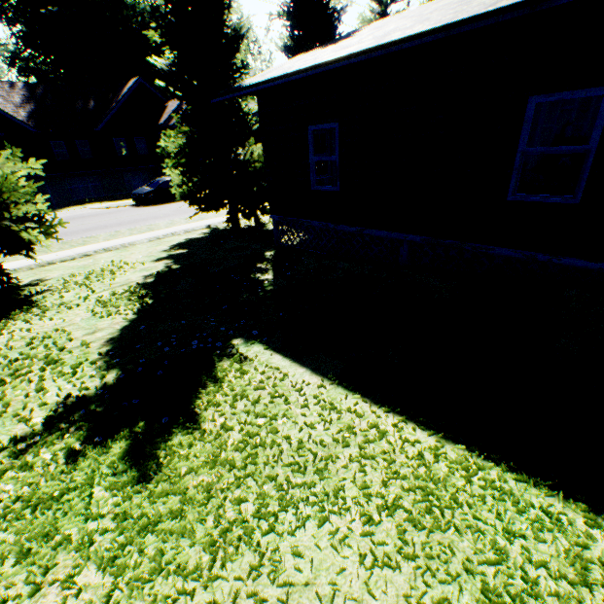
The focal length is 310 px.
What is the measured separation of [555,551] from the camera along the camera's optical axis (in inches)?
93.5

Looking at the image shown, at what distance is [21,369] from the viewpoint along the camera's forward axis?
5.33 metres

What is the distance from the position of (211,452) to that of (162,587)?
1.21m

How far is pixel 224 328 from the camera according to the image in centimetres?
607

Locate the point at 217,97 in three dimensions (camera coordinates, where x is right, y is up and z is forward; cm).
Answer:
(-232, 559, 864)

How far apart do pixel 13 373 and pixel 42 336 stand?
4.50 feet

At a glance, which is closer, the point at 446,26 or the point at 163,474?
the point at 163,474

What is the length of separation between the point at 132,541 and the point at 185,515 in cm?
45

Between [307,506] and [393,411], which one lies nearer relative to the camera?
[307,506]

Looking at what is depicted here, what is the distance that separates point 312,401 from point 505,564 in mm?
2399

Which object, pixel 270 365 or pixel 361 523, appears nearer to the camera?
pixel 361 523

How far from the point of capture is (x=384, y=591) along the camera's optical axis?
2.31m

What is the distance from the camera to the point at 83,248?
1233cm

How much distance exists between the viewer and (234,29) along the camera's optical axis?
413 inches

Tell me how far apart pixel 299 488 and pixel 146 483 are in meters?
1.62

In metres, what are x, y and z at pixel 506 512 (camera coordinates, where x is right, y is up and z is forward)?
(1.76, -1.81, 2.63)

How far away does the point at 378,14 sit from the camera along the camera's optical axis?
1590 cm

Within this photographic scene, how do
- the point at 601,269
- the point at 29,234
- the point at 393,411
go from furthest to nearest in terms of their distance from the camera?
the point at 29,234 → the point at 601,269 → the point at 393,411

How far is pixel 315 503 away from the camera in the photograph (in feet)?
9.65

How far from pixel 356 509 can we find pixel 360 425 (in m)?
0.92

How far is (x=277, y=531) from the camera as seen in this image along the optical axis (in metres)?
2.74

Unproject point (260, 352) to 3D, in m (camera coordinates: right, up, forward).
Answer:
(-0.71, -0.87, 5.30)

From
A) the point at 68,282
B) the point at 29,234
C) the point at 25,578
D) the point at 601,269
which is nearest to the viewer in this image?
the point at 25,578
